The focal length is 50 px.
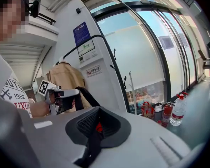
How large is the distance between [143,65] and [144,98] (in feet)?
2.522

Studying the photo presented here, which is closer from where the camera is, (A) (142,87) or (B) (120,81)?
(B) (120,81)

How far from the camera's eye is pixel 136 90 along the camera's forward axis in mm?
1174

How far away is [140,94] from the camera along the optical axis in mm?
1160

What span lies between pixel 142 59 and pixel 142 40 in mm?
416

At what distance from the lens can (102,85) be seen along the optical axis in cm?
79.8

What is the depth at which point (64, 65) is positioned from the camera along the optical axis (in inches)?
24.41

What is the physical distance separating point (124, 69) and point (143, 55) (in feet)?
1.625

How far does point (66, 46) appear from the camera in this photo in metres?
0.801

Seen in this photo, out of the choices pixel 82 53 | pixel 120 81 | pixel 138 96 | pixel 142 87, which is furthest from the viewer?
pixel 138 96

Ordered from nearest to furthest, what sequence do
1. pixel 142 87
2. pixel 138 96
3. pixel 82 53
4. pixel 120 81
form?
pixel 120 81, pixel 82 53, pixel 142 87, pixel 138 96

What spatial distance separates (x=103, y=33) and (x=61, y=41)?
1000 millimetres

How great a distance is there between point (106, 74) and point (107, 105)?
1.617 ft

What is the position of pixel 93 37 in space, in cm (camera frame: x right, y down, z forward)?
(-12.6, -53.1, 48.5)

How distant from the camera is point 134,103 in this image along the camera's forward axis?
2.664 ft

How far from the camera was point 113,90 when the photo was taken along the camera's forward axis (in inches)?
30.54

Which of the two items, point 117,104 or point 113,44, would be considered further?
point 113,44

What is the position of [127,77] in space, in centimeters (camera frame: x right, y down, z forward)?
(44.9, -13.0, 102.3)

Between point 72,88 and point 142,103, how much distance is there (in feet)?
5.053

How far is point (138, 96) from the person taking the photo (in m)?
1.188

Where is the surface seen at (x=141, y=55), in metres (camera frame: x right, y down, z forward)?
(0.726, -0.552, 0.868)

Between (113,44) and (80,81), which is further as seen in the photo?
(113,44)

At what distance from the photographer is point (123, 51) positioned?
94.1cm
